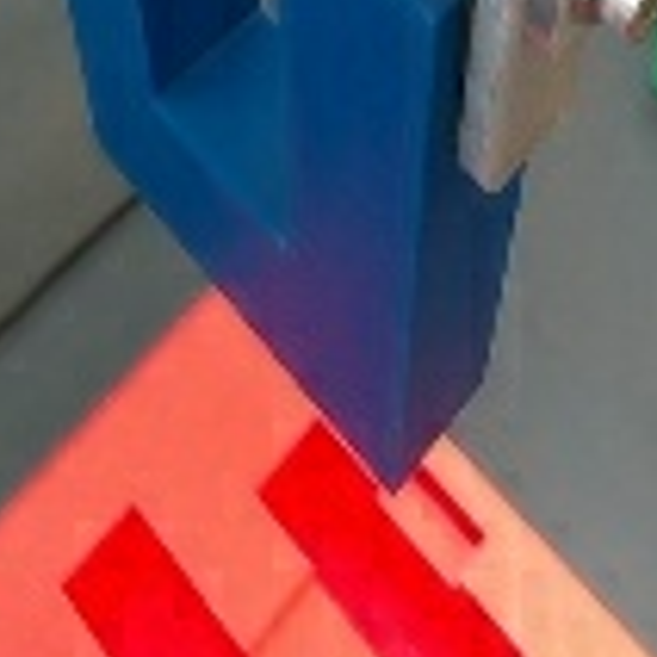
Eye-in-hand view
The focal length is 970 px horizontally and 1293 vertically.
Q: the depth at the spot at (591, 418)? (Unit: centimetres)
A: 44.5 cm
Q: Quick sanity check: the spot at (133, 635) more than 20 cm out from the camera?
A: Yep
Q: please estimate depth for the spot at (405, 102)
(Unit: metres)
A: 0.136 m
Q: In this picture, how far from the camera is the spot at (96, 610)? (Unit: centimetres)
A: 39.0 cm
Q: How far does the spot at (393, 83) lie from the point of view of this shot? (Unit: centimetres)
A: 13.6 cm
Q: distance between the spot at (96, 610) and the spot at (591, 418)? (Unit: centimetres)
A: 22.5 cm
